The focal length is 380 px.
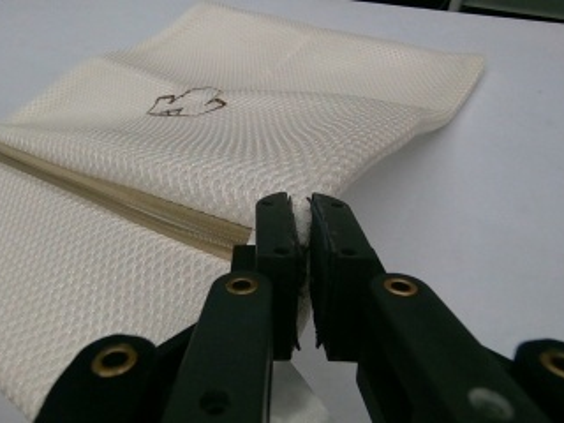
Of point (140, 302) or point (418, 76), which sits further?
point (418, 76)

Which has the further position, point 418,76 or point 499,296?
point 418,76

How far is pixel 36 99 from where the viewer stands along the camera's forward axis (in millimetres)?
312

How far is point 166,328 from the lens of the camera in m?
0.12

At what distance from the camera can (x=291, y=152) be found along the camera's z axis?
6.56 inches

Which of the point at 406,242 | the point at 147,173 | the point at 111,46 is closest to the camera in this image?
the point at 147,173

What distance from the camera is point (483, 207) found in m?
0.22

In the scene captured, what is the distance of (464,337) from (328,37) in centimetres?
34.3

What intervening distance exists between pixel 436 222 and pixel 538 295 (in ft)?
0.18

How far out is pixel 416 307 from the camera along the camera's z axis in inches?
2.54

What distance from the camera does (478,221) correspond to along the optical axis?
211 millimetres

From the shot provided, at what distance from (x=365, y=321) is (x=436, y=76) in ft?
0.93

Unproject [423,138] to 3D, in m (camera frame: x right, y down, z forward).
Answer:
(0.094, -0.049, 0.259)

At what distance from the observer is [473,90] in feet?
0.96

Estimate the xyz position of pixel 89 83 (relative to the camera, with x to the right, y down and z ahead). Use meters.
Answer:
(-0.165, -0.109, 0.319)

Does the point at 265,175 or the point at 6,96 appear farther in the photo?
the point at 6,96

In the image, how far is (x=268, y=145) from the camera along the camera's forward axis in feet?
0.58

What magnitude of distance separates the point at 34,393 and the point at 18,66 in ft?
1.24

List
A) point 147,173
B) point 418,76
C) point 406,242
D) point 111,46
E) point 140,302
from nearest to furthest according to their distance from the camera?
1. point 140,302
2. point 147,173
3. point 406,242
4. point 418,76
5. point 111,46

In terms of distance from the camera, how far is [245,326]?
60 millimetres

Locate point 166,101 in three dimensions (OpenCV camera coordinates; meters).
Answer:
(-0.086, -0.082, 0.280)

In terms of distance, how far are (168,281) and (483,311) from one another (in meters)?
0.14
